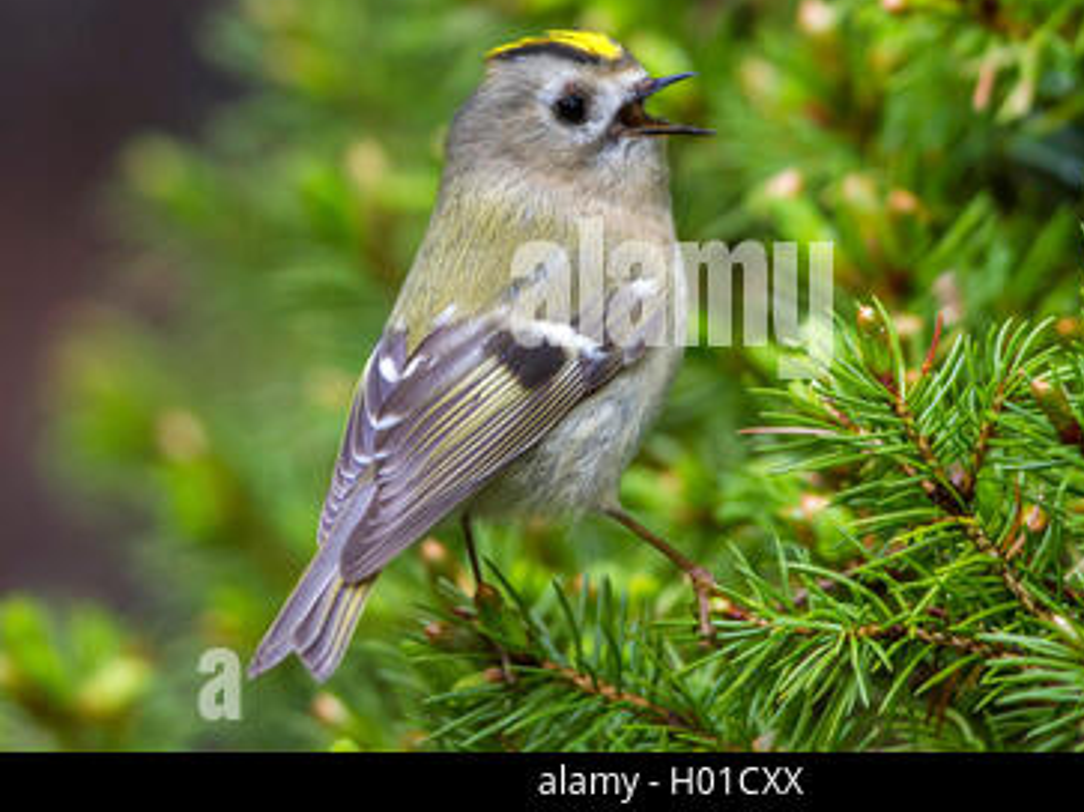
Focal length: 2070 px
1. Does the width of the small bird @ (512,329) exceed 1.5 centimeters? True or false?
True
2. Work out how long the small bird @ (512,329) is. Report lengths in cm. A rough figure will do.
8
